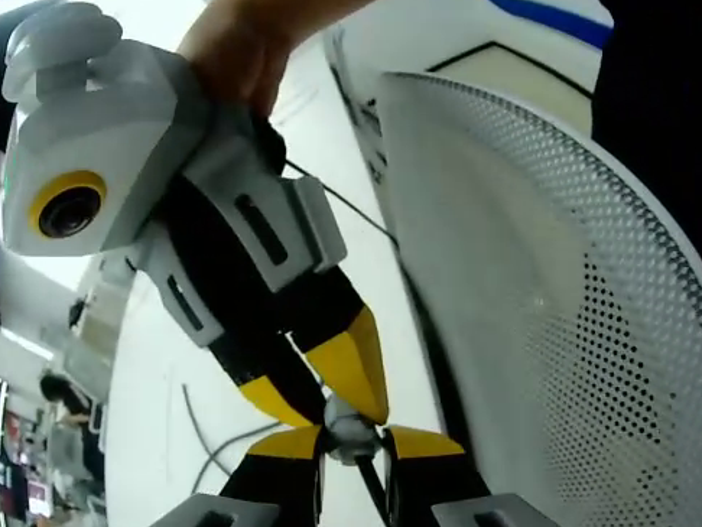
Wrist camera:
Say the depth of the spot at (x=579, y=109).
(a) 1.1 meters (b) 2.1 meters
(a)
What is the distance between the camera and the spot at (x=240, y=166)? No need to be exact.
0.1 meters
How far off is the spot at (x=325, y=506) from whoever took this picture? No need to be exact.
0.3 meters
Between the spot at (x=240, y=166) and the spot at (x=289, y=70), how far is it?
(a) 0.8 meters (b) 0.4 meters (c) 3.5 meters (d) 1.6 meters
(d)
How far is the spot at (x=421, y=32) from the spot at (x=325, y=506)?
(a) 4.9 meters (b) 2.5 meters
(b)
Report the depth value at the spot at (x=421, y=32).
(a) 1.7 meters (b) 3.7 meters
(a)
